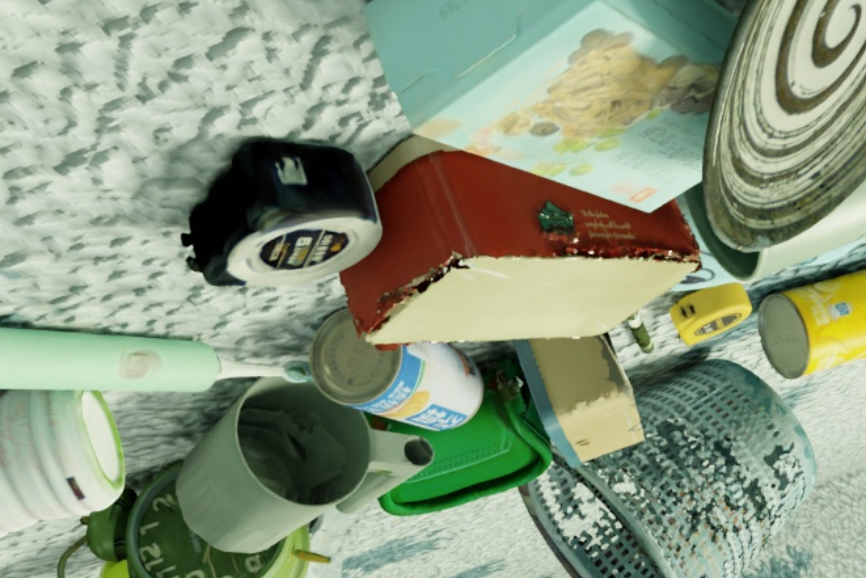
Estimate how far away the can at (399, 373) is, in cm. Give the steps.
Endpoints: (311, 346), (482, 403)
Real size ≈ 10.3 cm
Size in pixels = √((482 − 311)² + (403 − 346)²) = 180 px
Focal length ≈ 1200 px
Depth = focal length × real size / size in pixels = 1200 × 10.3 / 180 = 68.7 cm
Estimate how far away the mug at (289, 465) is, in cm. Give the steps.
Endpoints: (176, 489), (432, 452)
Real size ≈ 15.5 cm
Size in pixels = √((432 − 176)² + (489 − 452)²) = 259 px
Depth = focal length × real size / size in pixels = 1200 × 15.5 / 259 = 71.8 cm
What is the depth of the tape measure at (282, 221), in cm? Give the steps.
Endpoints: (181, 235), (382, 233)
Real size ≈ 7.9 cm
Size in pixels = √((382 − 181)² + (235 − 233)²) = 201 px
Depth = focal length × real size / size in pixels = 1200 × 7.9 / 201 = 47.2 cm
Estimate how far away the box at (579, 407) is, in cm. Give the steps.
Endpoints: (548, 338), (592, 459)
Real size ≈ 8.3 cm
Size in pixels = √((592 − 548)² + (459 − 338)²) = 129 px
Depth = focal length × real size / size in pixels = 1200 × 8.3 / 129 = 77.2 cm
